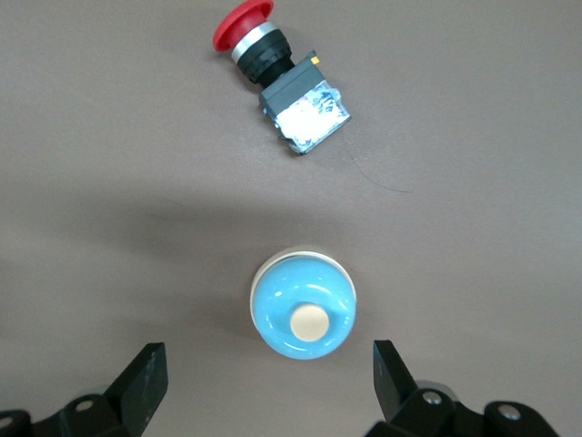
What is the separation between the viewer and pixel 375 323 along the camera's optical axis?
22.6cm

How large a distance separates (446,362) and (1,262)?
28.3 centimetres

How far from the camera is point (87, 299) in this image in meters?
0.210

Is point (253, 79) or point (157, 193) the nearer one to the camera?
point (253, 79)

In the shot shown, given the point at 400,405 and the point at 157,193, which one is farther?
the point at 157,193

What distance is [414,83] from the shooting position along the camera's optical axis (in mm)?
212

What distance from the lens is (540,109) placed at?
0.719 ft

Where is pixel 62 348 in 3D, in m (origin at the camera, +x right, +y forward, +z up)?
(-0.140, 0.212, -0.078)

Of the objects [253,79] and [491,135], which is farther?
[491,135]

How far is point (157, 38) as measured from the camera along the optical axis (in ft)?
0.648

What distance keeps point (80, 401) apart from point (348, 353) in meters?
0.162

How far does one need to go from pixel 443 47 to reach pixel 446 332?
179mm

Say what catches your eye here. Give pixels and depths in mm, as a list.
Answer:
- red push button (274, 65): 181 mm

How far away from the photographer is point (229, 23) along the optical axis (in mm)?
173

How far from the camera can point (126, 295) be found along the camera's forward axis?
0.212 meters

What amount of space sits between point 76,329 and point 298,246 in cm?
14.4

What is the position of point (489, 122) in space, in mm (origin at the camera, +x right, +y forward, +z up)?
(123, 218, 61)

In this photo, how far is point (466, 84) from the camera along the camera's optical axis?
214mm
